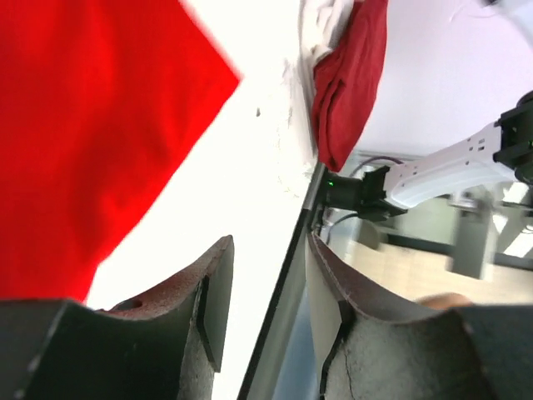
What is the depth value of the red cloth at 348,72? 16.8 inches.
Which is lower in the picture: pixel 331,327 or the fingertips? Pixel 331,327.
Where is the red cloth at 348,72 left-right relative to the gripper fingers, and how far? Right: 4.1 inches.
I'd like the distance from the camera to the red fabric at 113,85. 6.9 inches.
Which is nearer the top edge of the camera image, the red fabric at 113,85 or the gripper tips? The red fabric at 113,85.
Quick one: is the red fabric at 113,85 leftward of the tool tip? Yes.
